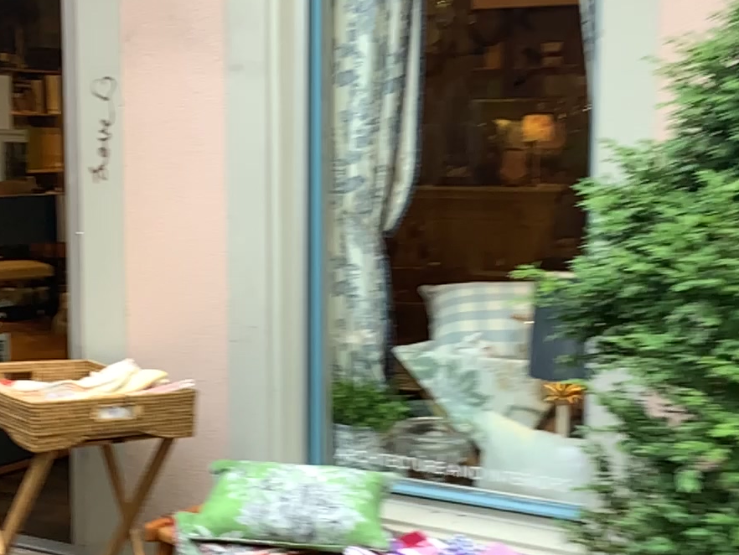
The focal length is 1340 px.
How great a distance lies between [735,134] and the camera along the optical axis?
2185mm

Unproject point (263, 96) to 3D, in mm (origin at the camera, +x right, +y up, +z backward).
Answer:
(-285, 485, -3601)

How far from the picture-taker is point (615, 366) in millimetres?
2397

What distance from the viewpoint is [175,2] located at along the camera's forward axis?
372 cm

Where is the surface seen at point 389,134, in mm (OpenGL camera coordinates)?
(55, 408, -3841)

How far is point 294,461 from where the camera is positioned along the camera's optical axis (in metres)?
3.71

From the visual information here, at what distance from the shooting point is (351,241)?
3.83 meters

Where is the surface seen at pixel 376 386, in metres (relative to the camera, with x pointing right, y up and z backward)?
(0.02, -0.32, -3.90)

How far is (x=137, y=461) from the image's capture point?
3.94 meters

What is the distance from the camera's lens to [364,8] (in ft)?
12.4

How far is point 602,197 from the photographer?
7.99 ft

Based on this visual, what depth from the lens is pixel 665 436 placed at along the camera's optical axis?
211 cm
